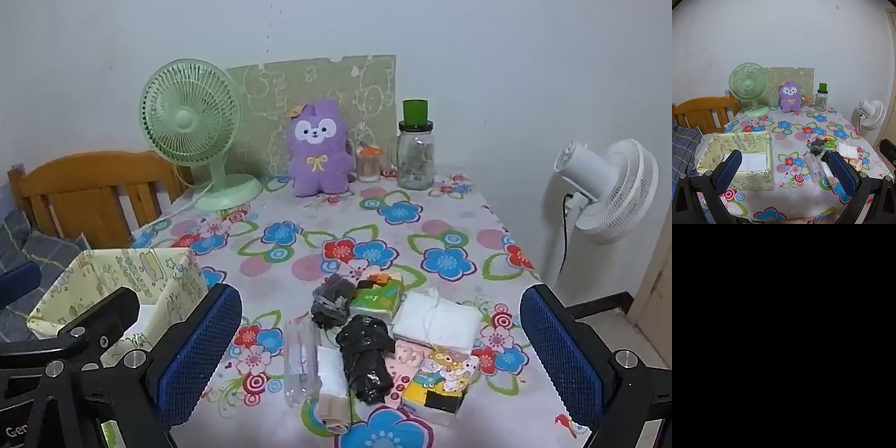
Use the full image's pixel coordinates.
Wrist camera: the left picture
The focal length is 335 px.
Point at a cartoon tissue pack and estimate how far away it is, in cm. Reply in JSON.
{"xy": [442, 380], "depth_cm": 26.8}
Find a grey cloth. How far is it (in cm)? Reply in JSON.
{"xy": [331, 299], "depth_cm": 35.5}
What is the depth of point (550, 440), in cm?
20.6
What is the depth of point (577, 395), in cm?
6.3
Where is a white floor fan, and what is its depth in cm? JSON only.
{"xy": [612, 188], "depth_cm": 66.8}
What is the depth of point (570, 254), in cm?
99.9
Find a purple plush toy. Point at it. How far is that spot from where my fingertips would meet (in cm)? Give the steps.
Where the fingertips would meet: pixel (383, 283), depth ≈ 12.9 cm
Purple plush toy: pixel (319, 150), depth ≈ 68.7 cm
Ahead = object depth - fingertip depth = 68.7 - 12.9 = 55.8 cm
Right of the fingertips ≈ -12.8 cm
Down from the fingertips ≈ -12.0 cm
Straight-line distance = √(ahead² + right² + down²) = √(55.8² + (-12.8)² + (-12.0)²) = 58.5 cm
